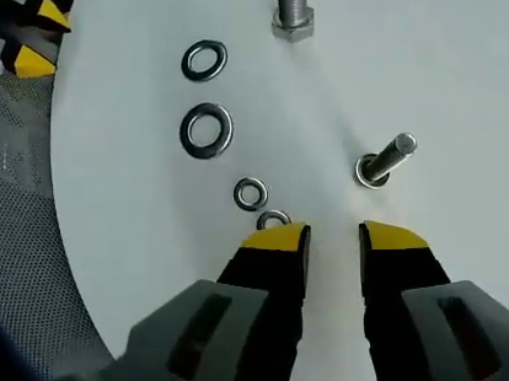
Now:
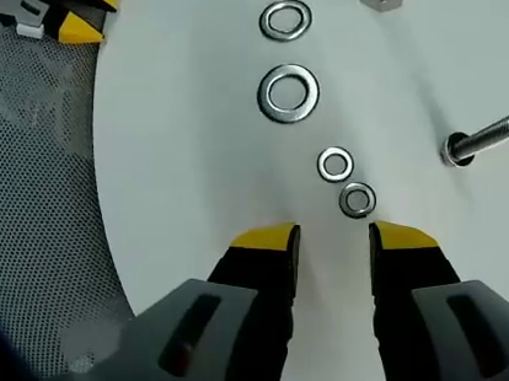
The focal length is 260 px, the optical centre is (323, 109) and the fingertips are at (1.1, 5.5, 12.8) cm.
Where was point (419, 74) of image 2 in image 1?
[330, 101]
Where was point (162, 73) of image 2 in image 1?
[105, 116]
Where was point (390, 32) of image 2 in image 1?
[302, 62]
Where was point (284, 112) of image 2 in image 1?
[203, 148]
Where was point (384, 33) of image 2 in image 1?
[296, 64]
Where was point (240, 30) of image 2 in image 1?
[166, 72]
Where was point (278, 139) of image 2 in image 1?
[198, 173]
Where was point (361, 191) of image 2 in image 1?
[276, 217]
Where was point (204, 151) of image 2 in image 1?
[139, 187]
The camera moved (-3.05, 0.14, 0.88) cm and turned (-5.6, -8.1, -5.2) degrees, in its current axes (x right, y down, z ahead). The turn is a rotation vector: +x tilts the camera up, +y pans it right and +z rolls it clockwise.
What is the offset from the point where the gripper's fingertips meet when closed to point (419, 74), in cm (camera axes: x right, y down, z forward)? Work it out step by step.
Same point in image 1: (330, 101)
Lens distortion: too large to triangulate
Depth by eye: about 15.1 cm
Right of the camera: about 5.9 cm
Down from the camera: about -2.2 cm
From the fingertips = (right, down, depth) - fingertips = (5.9, -2.2, 15.1) - (1.1, 5.5, 12.8) = (4.8, -7.7, 2.3) cm
Is that point where the fingertips would close? no
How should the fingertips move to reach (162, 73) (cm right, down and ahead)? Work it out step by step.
Same point in image 1: (105, 116)
Lens distortion: too large to triangulate
Depth by eye: about 15.8 cm
Right of the camera: about -11.4 cm
Down from the camera: about -2.6 cm
From the fingertips = (right, down, depth) - fingertips = (-11.4, -2.6, 15.8) - (1.1, 5.5, 12.8) = (-12.5, -8.1, 3.0) cm
Is that point where the fingertips would close? no
